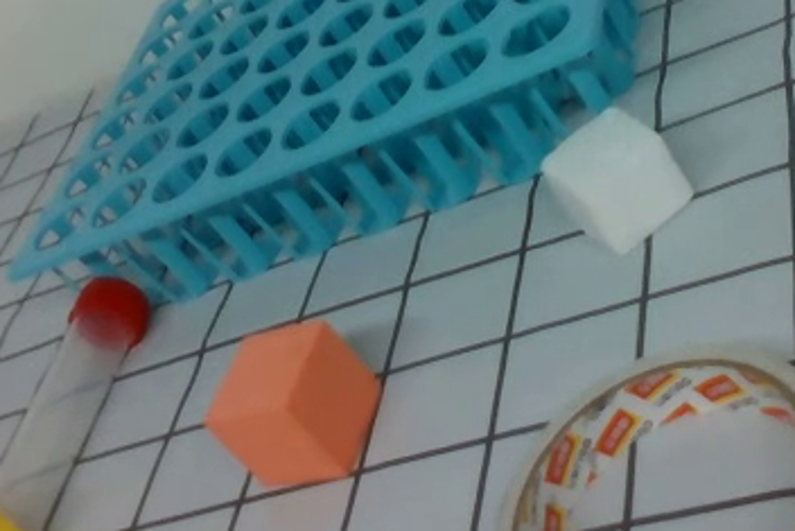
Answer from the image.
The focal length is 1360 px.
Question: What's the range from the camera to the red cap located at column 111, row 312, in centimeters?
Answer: It's 53.6cm away.

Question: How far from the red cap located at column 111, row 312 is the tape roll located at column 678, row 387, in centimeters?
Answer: The distance is about 26.0cm.

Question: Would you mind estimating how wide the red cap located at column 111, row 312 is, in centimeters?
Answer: 2.8cm, roughly.

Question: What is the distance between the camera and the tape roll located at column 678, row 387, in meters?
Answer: 0.359m or so.

